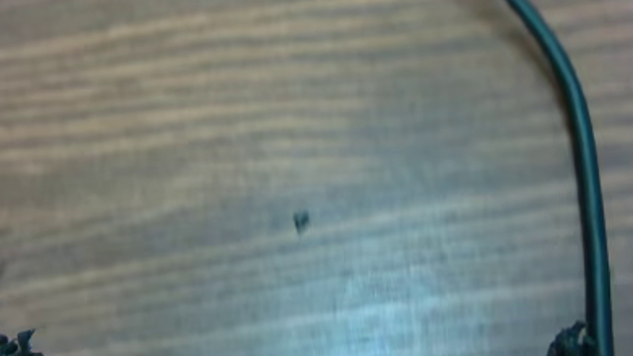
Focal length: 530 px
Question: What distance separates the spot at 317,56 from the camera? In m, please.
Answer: Approx. 0.163 m

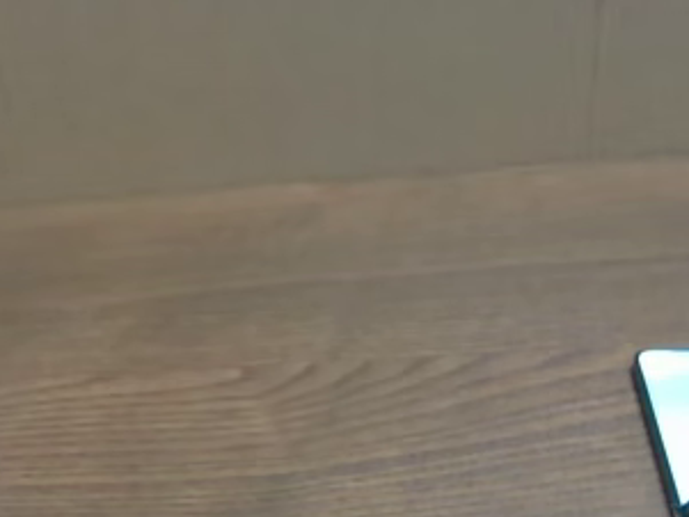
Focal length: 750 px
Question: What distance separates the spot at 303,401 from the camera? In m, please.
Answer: Approx. 0.372 m

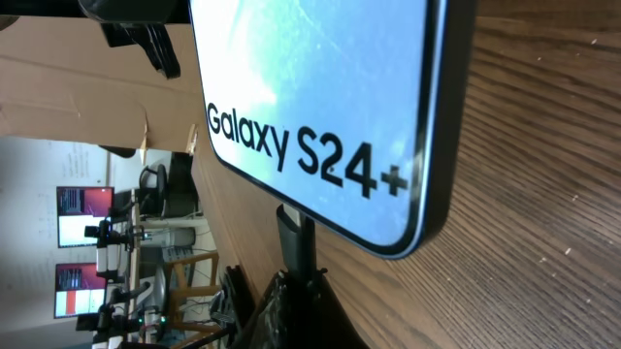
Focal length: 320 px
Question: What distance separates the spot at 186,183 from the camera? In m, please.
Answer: Approx. 3.294 m

